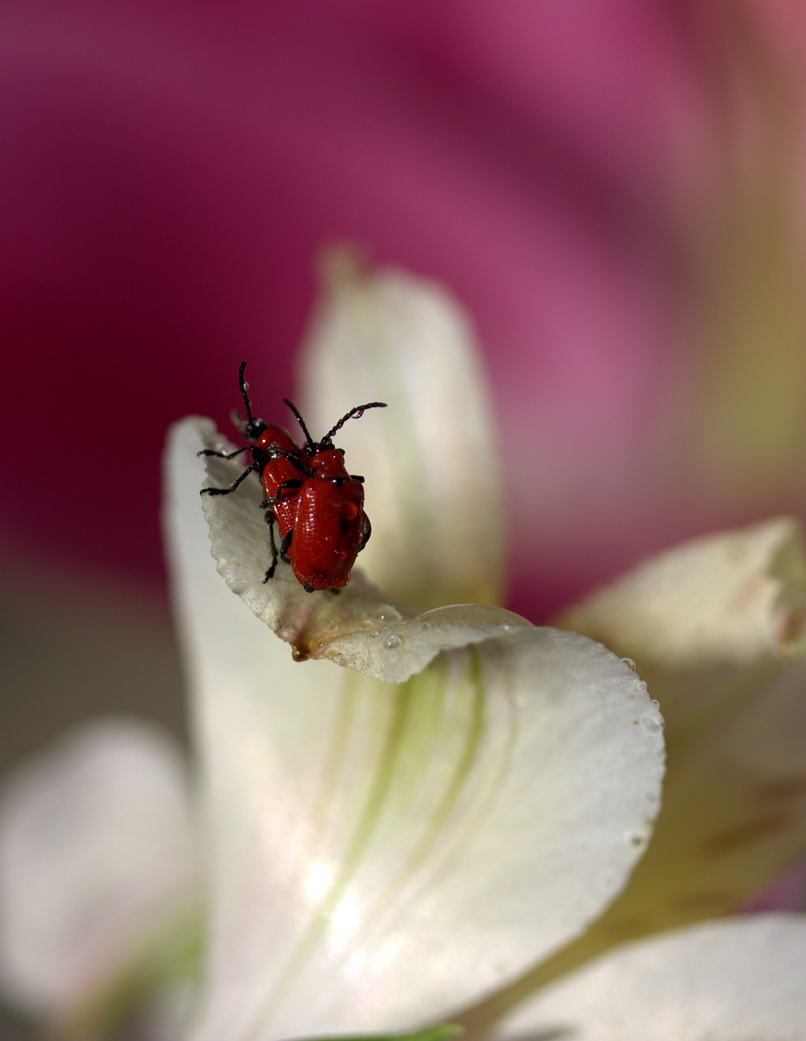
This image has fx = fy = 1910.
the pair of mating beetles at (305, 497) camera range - 0.09 m.
